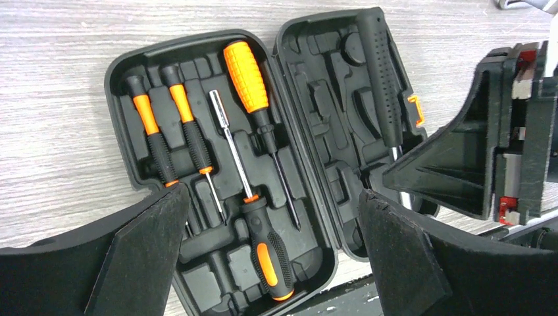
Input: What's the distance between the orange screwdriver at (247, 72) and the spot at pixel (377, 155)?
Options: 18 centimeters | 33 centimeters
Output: 18 centimeters
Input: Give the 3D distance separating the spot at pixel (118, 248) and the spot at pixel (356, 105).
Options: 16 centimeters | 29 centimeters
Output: 29 centimeters
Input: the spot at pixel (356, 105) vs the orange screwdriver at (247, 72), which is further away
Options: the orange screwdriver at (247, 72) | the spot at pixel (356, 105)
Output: the spot at pixel (356, 105)
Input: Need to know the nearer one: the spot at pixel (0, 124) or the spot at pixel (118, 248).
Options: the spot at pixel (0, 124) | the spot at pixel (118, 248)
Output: the spot at pixel (118, 248)
